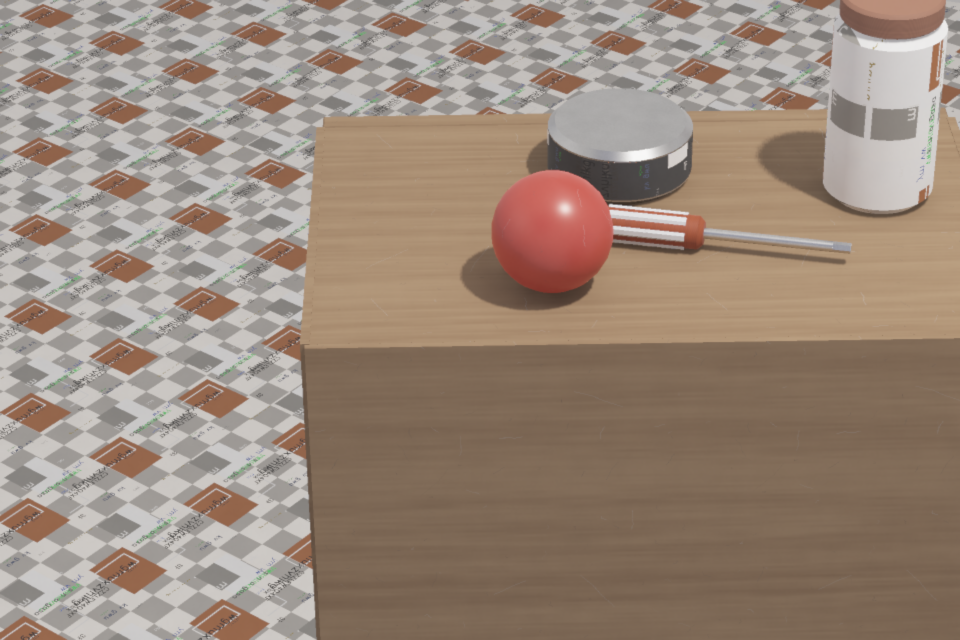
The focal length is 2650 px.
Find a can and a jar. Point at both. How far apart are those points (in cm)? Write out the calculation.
Can: at (622, 143), depth ≈ 152.3 cm
Jar: at (884, 103), depth ≈ 147.7 cm
Difference in the image plane ≈ 14.5 cm
Depth difference = 152.3 - 147.7 = 4.6 cm
Total distance = sqrt(difference in the image plane^2 + depth difference^2) = sqrt(14.5^2 + 4.6^2) = 15.2 cm
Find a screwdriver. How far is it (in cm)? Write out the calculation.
Pixel: (695, 232)
Edge pixels: (613, 223), (850, 248)
Apparent span = sqrt((850 - 613)^2 + (248 - 223)^2) = 238 px
Actual span ≈ 13.2 cm
Depth = focal length * actual span / apparent span = 2650 * 13.2 / 238 = 147.0 cm
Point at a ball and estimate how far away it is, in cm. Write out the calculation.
Pixel: (552, 231)
Edge pixels: (552, 170), (552, 292)
Apparent span = 292 - 170 = 122 px
Actual span ≈ 6.6 cm
Depth = focal length * actual span / apparent span = 2650 * 6.6 / 122 = 143.4 cm
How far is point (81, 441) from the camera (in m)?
3.789
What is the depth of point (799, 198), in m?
1.538
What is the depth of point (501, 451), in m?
1.451
